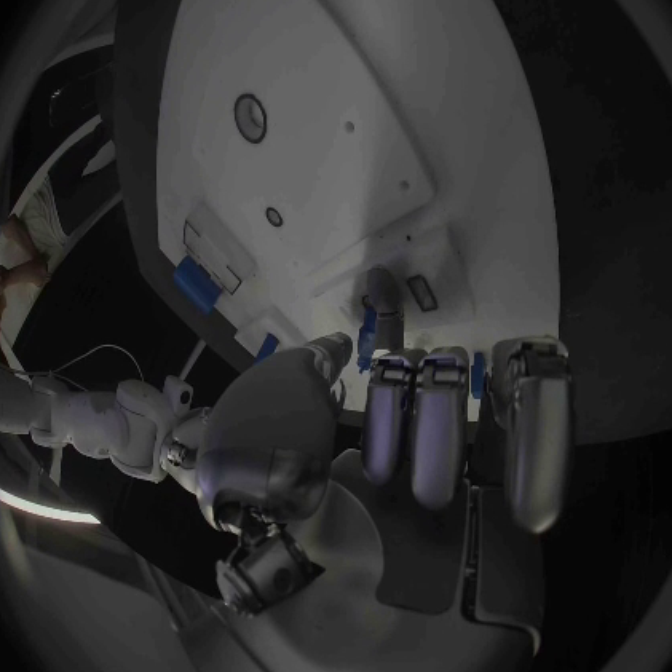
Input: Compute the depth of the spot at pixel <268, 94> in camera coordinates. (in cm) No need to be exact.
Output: about 7cm
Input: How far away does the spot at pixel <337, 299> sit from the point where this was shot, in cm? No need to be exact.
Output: about 16cm
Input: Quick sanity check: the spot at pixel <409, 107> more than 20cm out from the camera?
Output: nope
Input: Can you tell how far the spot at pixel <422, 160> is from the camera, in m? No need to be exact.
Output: about 0.07m
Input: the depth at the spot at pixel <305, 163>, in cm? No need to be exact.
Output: about 9cm
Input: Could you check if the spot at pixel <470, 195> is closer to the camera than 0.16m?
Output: yep
